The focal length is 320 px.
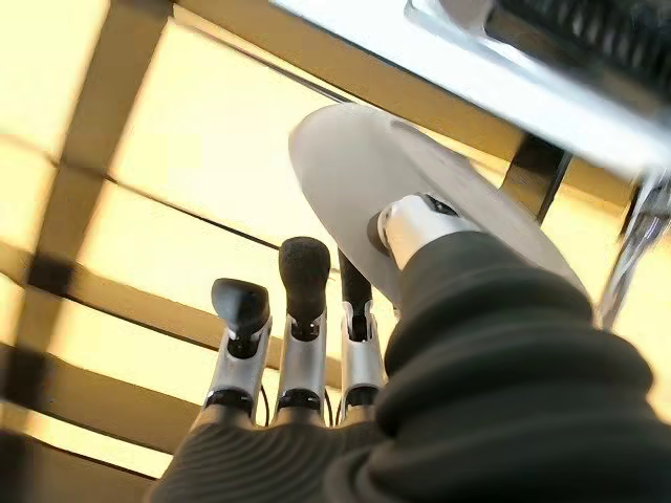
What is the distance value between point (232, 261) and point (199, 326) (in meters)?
0.113

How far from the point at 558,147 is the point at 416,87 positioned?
191 millimetres

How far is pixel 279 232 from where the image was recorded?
0.452 metres

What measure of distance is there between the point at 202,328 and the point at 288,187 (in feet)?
0.810

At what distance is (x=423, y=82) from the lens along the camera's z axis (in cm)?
38.0

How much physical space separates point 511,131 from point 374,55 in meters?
0.193

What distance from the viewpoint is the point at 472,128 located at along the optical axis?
417 mm

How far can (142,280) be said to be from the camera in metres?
0.467

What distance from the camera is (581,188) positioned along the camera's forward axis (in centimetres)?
43.9

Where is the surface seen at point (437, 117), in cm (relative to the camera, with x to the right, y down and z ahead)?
(14.5, -18.4, 42.5)

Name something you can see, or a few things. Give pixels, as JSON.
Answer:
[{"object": "plate", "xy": [346, 167]}]

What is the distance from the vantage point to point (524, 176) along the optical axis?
440 mm

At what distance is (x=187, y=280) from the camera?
18.40 inches

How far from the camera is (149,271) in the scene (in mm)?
464

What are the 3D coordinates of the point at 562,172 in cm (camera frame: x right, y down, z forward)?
(30.1, -10.8, 41.2)
